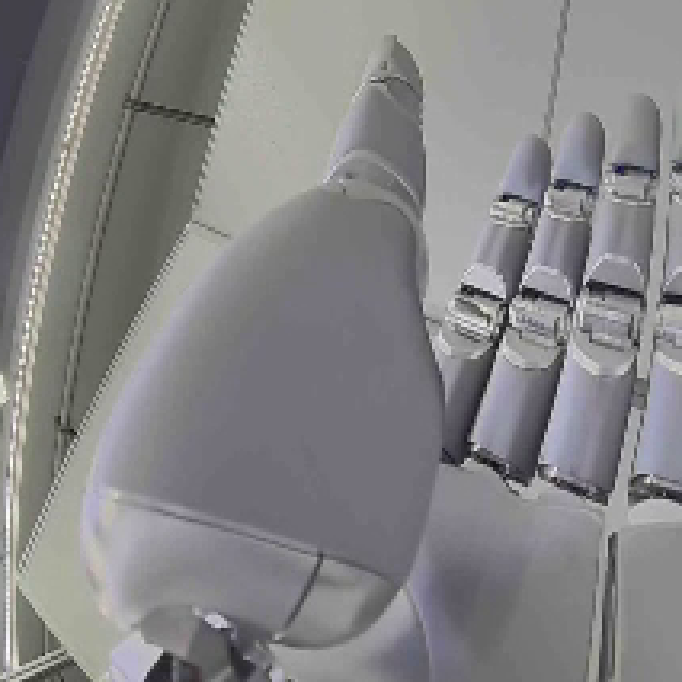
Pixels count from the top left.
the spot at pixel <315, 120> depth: 105 cm
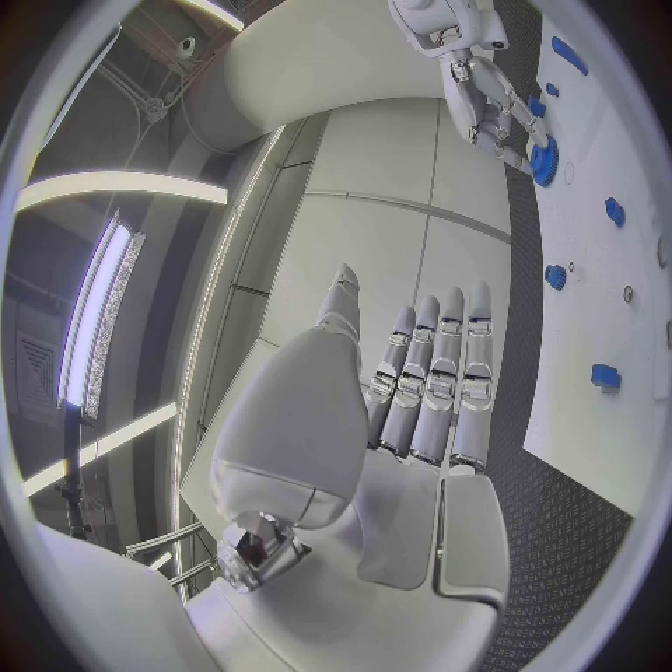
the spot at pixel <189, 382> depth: 147 cm
